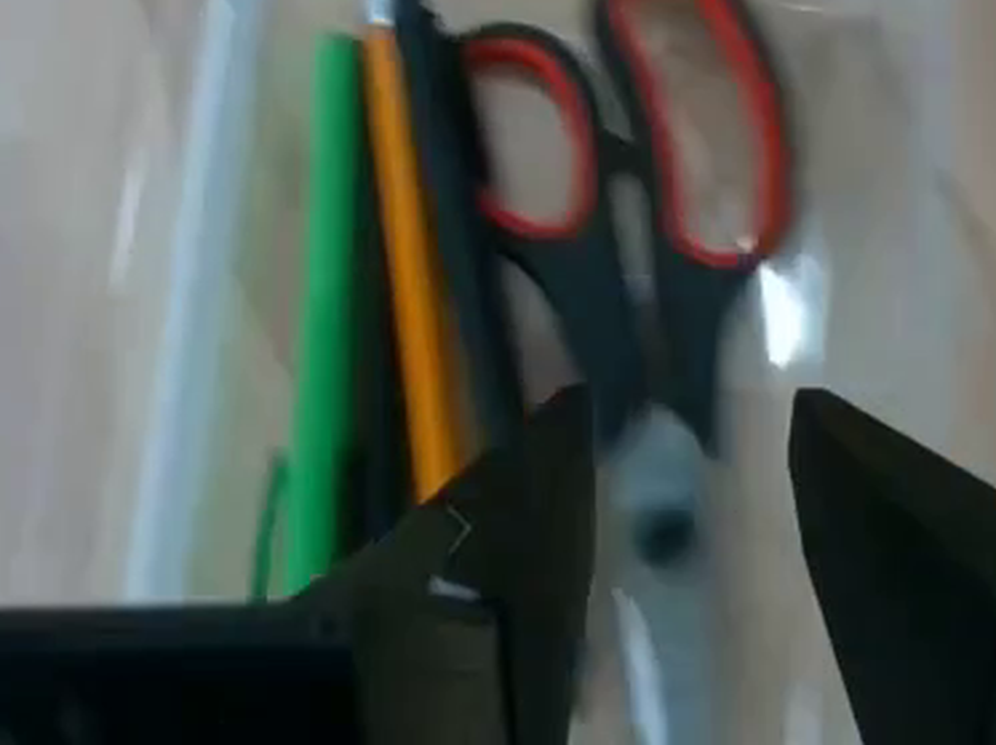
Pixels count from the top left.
<question>Turned upside down, would this picture show the green pen seen at <324, 292> on the gripper's left?
A) no
B) yes</question>
<answer>A</answer>
<question>Pushing the green pen seen at <324, 292> rightward: does that bring it nearer the image centre?
A) no
B) yes</question>
<answer>B</answer>
